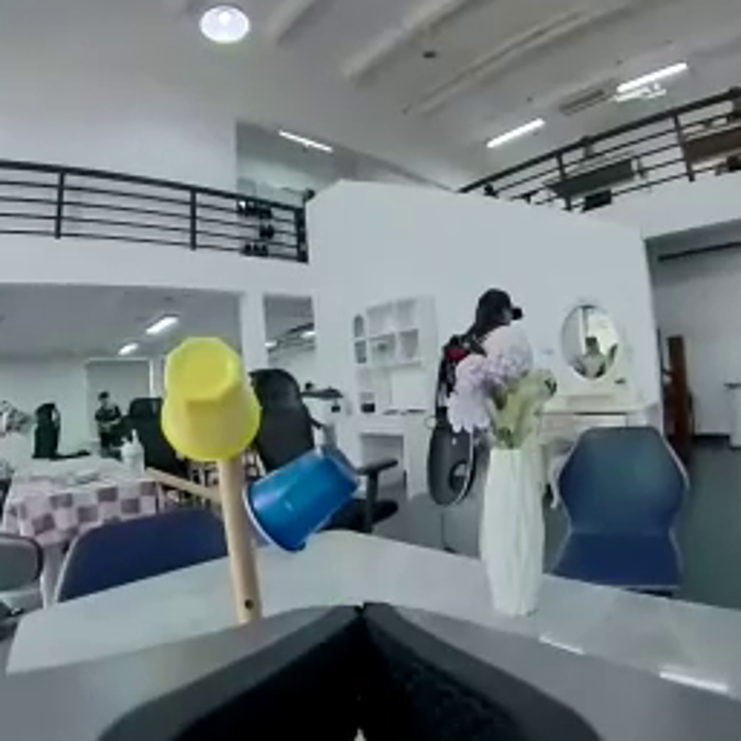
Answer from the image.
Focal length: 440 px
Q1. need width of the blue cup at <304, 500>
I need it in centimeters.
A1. about 8.9 centimetres

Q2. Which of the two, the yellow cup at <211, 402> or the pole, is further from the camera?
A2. the pole

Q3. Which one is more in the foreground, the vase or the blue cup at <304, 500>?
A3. the blue cup

